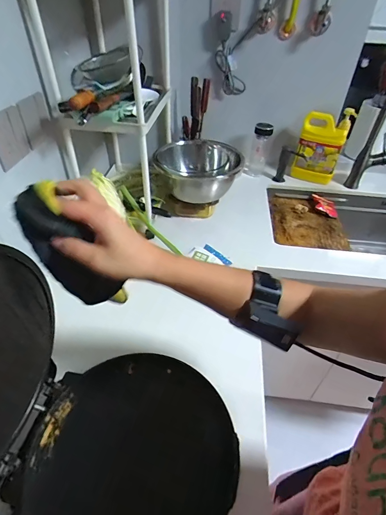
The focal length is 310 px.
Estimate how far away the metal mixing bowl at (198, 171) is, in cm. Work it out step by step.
Endpoints: (152, 162), (244, 162)
Real span ≈ 26.4 cm
Span in the image = 244 - 152 = 92 px
Distance = focal length × real span / span in the image = 310 × 26.4 / 92 = 89.0 cm
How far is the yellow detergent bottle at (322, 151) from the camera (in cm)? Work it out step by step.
Endpoints: (348, 108), (319, 184)
Real span ≈ 27.5 cm
Span in the image = √((348 - 319)² + (184 - 108)²) = 81 px
Distance = focal length × real span / span in the image = 310 × 27.5 / 81 = 105.2 cm
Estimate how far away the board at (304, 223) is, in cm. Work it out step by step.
Endpoints: (269, 199), (349, 249)
Real span ≈ 31.7 cm
Span in the image = √((349 - 269)² + (249 - 199)²) = 94 px
Distance = focal length × real span / span in the image = 310 × 31.7 / 94 = 104.5 cm
